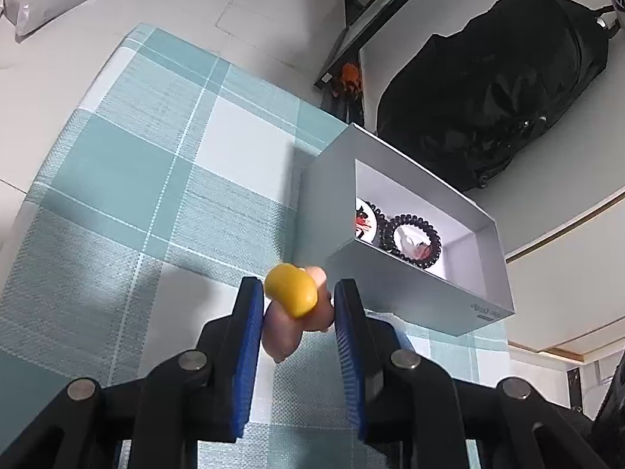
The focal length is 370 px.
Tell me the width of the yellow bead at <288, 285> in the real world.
About 1.9 cm, judging by the image.
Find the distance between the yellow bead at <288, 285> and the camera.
The camera is 11.6 cm from the yellow bead at <288, 285>.
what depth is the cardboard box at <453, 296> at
Estimated at 23.3 cm.
